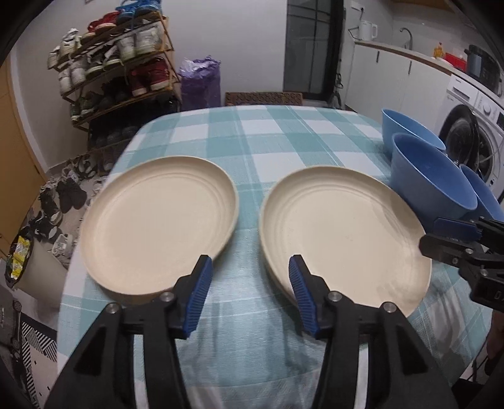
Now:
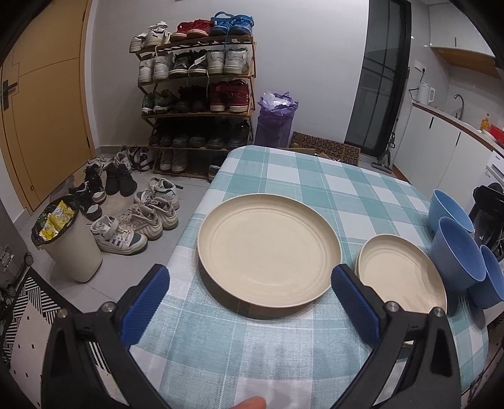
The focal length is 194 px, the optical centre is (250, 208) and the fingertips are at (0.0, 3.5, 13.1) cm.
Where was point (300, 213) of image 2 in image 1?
[195, 169]
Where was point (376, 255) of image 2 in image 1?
[306, 196]
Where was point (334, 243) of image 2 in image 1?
[231, 194]
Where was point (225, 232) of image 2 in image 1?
[112, 216]
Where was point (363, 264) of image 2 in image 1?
[280, 211]
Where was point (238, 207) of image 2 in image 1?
[127, 184]
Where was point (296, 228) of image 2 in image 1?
[191, 188]
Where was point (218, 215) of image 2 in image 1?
[105, 200]
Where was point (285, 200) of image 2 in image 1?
[177, 160]
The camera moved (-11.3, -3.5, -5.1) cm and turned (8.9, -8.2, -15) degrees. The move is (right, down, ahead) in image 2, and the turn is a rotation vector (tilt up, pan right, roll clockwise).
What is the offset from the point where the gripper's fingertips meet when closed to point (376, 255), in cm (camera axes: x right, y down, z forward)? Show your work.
Same point in image 1: (306, 196)
Lens distortion: too large to triangulate
Depth ≈ 26.0 cm
Right of the camera ≈ 20.6 cm
Down from the camera ≈ 7.6 cm
From the fingertips = (right, down, depth) - fingertips = (20.6, 7.6, 26.0) - (0.0, 3.5, 13.1) = (20.6, 4.1, 12.9) cm
Between the fingers? no
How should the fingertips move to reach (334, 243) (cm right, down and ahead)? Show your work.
Same point in image 1: (231, 194)
Lens distortion: too large to triangulate
Depth ≈ 26.3 cm
Right of the camera ≈ 12.4 cm
Down from the camera ≈ 5.1 cm
From the fingertips = (right, down, depth) - fingertips = (12.4, 5.1, 26.3) - (0.0, 3.5, 13.1) = (12.4, 1.6, 13.2) cm
Between the fingers? no
